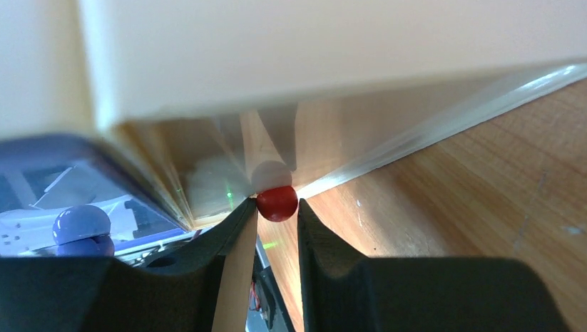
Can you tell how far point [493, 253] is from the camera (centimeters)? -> approx. 8.6 centimetres
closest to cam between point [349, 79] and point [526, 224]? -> point [349, 79]
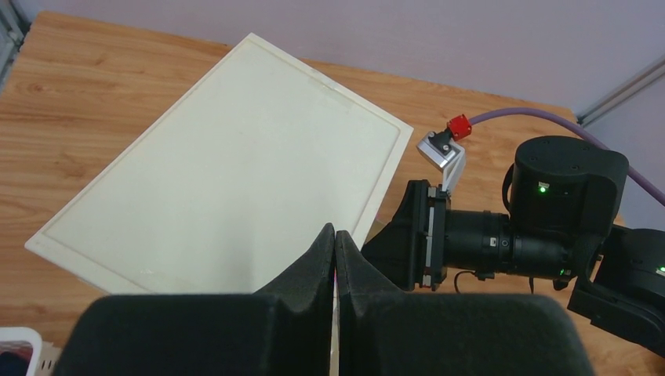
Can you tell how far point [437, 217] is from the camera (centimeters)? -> approx. 30.1 centimetres
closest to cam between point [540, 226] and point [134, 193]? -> point [134, 193]
